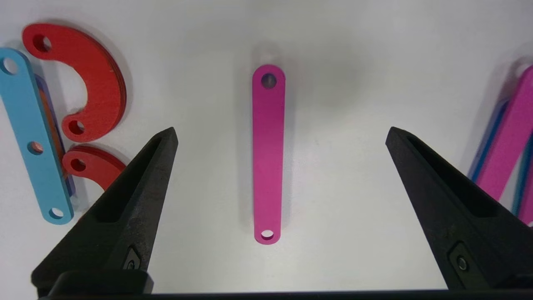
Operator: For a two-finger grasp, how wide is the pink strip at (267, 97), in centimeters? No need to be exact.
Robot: ~2 cm
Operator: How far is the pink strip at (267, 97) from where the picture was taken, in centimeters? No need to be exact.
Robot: ~16 cm
